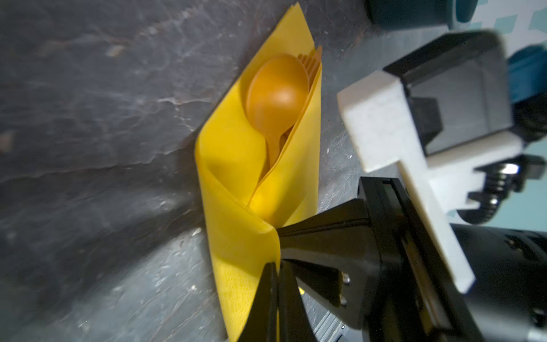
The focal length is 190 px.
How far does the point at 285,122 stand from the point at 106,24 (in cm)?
8.7

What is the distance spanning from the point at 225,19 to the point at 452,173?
0.379 ft

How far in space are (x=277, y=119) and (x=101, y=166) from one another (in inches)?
3.37

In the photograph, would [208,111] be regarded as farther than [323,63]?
No

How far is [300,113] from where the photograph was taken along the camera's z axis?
0.124 m

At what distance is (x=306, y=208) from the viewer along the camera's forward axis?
0.154m

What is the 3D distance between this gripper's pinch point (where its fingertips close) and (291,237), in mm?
31

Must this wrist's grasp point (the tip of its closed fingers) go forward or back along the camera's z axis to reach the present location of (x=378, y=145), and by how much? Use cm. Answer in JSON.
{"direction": "back", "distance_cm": 2.5}

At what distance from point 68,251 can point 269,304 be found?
0.079 m

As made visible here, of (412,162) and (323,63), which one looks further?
(323,63)

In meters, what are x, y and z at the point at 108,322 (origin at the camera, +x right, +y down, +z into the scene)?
(-0.078, 0.068, 0.088)

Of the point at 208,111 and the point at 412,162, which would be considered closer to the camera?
the point at 412,162

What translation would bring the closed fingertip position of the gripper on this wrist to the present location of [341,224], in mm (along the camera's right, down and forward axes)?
(40, -18, 21)

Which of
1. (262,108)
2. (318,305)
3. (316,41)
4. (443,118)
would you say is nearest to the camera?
(443,118)

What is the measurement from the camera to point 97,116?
0.233ft

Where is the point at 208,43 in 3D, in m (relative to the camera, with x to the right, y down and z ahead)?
(-0.033, -0.055, 0.092)

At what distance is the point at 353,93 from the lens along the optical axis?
0.238ft

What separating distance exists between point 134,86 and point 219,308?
0.137m

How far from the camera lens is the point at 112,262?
8.4 cm

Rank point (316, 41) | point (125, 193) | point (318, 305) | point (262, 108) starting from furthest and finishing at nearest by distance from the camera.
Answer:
point (318, 305), point (316, 41), point (262, 108), point (125, 193)

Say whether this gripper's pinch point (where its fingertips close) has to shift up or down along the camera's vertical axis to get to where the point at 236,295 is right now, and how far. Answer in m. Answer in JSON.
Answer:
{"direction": "down", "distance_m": 0.023}

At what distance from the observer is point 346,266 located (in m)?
0.098

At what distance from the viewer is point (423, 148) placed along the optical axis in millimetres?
66

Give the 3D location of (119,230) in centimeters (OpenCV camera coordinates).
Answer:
(-6.9, 2.7, 8.3)

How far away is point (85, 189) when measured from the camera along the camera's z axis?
0.073 m

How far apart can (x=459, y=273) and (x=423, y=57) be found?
82mm

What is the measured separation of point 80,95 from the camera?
0.067 m
